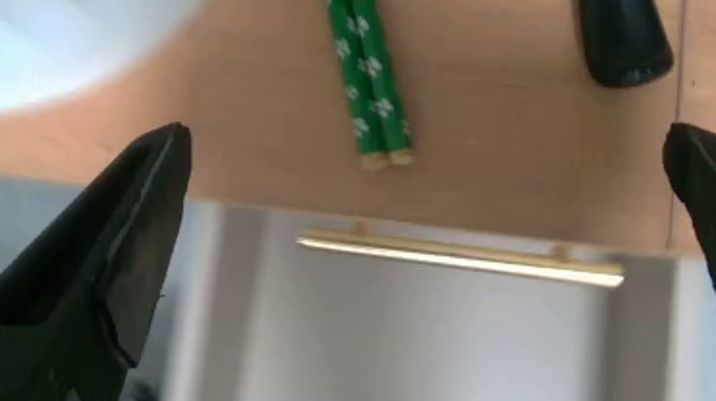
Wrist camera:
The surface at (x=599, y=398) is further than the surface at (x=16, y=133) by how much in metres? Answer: Approximately 0.366 m
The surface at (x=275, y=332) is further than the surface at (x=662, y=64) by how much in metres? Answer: Approximately 0.420 m
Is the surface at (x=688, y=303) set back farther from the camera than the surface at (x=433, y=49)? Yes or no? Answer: Yes
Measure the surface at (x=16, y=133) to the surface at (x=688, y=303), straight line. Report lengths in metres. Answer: Approximately 0.414 m
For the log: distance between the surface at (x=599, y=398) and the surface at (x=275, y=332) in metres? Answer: Approximately 0.297 m
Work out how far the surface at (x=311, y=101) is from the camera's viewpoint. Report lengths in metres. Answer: Approximately 0.191 m
